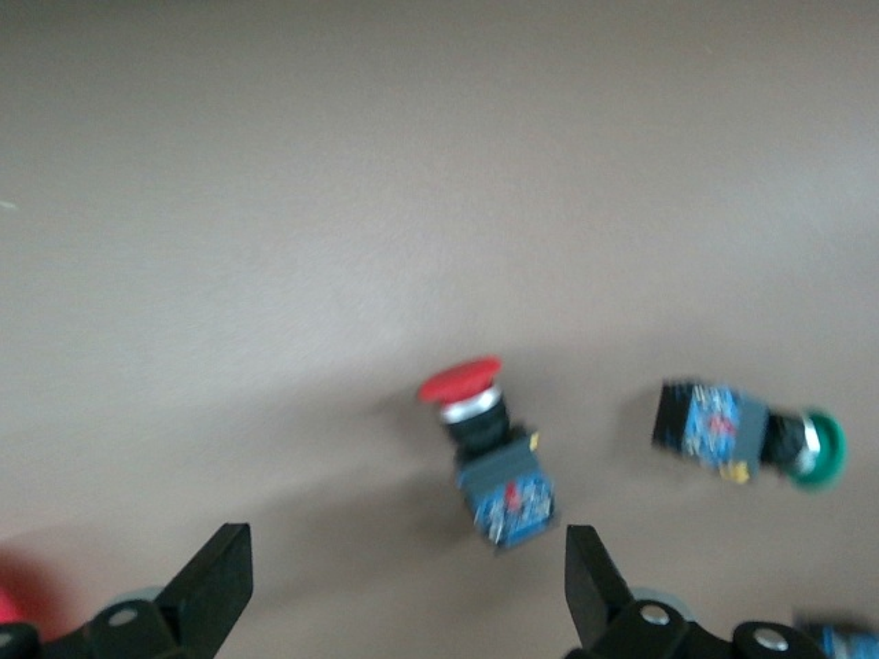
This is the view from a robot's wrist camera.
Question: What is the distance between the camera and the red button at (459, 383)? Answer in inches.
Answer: Seen from the camera, the red button at (459, 383) lies at a depth of 9.2 in.

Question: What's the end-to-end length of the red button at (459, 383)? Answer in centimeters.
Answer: Taking its longest dimension, the red button at (459, 383) measures about 3.8 cm.

